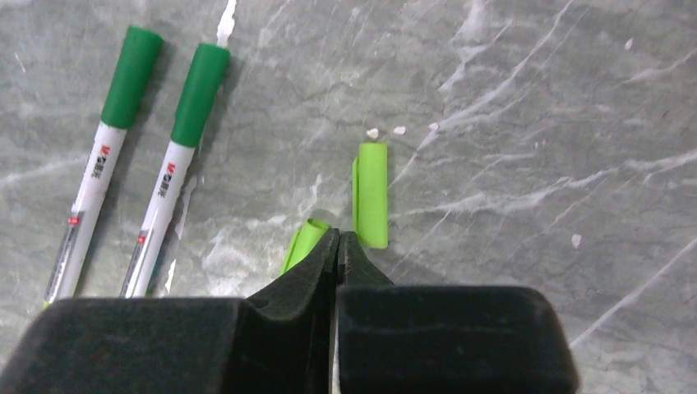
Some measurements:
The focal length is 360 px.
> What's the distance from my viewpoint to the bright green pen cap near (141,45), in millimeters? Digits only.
137
